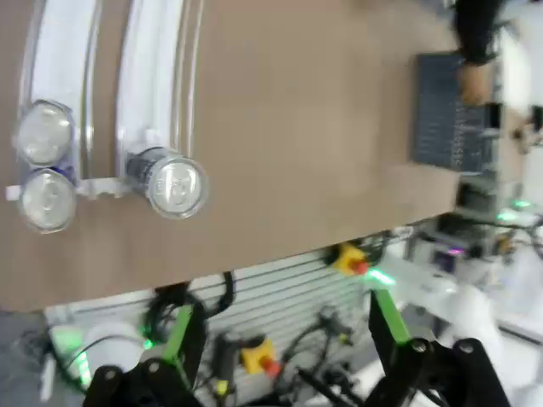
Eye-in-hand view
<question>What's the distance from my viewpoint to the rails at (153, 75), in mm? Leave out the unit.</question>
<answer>345</answer>
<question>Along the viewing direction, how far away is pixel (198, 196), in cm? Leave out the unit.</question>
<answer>27.0</answer>
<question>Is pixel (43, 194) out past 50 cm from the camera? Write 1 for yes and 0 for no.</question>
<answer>0</answer>
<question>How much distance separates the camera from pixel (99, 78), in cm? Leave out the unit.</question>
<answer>30.9</answer>
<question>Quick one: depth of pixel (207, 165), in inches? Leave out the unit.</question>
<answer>16.6</answer>
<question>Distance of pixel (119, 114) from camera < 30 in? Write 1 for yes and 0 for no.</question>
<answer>1</answer>
